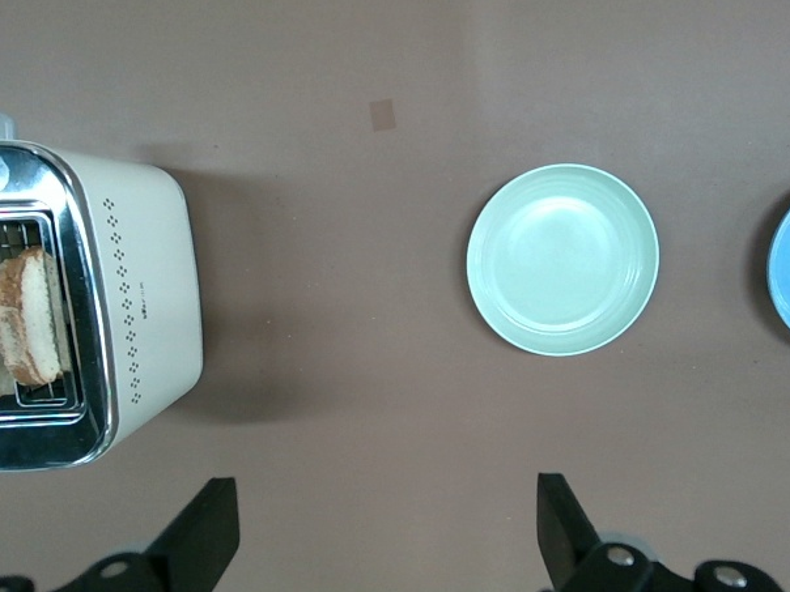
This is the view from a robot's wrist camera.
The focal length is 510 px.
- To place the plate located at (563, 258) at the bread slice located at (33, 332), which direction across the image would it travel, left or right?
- Left
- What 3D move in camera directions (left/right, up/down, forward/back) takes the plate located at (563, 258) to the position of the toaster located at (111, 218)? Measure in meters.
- Left by 0.392m; up by 0.020m; back by 0.145m
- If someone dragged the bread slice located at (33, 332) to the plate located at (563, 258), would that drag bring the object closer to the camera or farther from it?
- Farther
